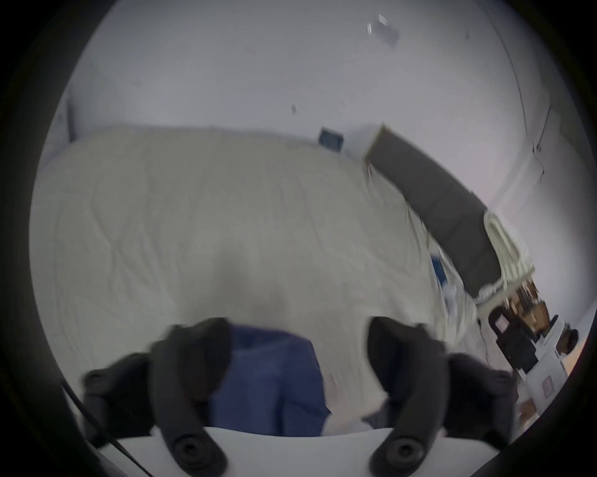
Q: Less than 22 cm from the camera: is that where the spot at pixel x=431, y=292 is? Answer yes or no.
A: No.
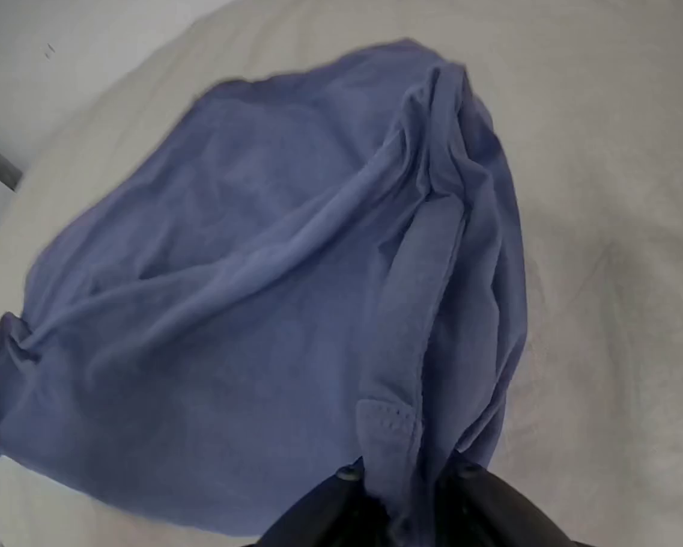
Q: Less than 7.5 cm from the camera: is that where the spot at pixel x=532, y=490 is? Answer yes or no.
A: No.
